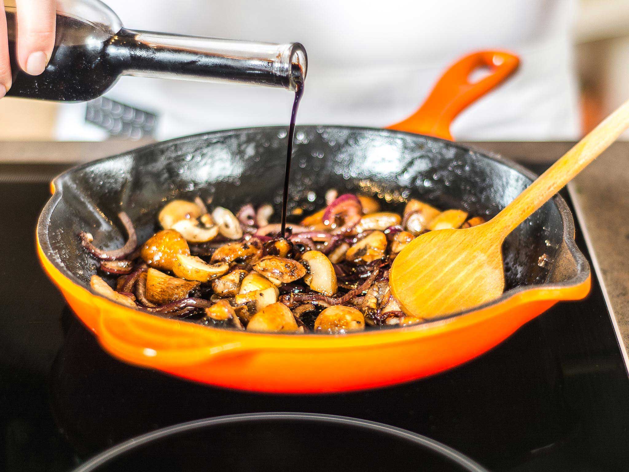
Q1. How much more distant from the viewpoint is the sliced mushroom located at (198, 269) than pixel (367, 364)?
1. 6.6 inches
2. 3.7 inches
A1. 2

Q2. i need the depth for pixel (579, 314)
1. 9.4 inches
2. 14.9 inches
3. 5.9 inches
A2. 2

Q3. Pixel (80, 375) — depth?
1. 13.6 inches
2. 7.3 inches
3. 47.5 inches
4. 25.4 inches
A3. 1

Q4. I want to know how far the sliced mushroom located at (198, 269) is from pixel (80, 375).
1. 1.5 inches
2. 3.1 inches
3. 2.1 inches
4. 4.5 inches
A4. 2

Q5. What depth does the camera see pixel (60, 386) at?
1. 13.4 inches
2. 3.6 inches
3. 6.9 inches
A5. 1

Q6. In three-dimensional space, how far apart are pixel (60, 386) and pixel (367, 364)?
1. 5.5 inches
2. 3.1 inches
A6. 1

